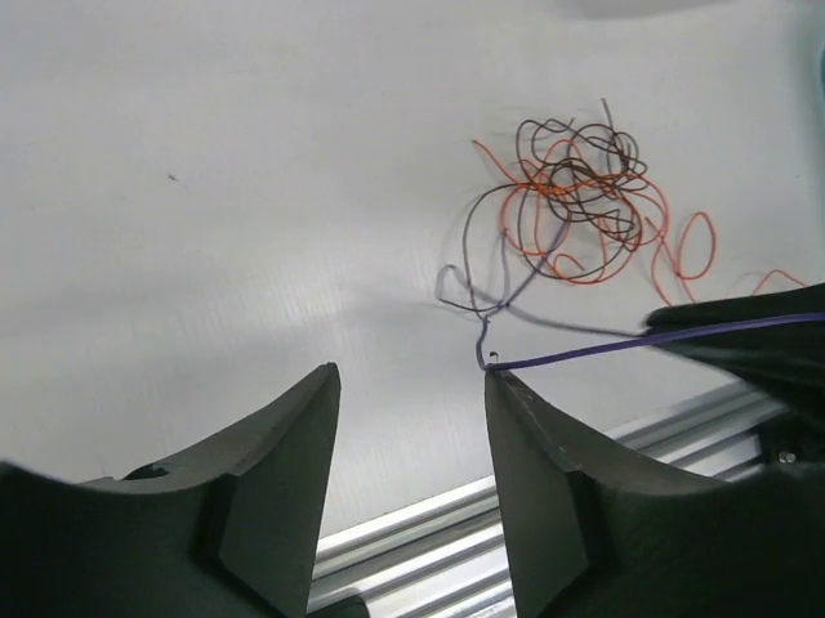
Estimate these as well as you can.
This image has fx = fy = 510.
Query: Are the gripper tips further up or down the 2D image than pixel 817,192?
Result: down
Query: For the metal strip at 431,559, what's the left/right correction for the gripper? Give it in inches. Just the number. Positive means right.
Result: 1.2
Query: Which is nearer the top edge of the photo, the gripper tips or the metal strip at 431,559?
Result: the gripper tips
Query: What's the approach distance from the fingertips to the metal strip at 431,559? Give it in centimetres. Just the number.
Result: 2.6
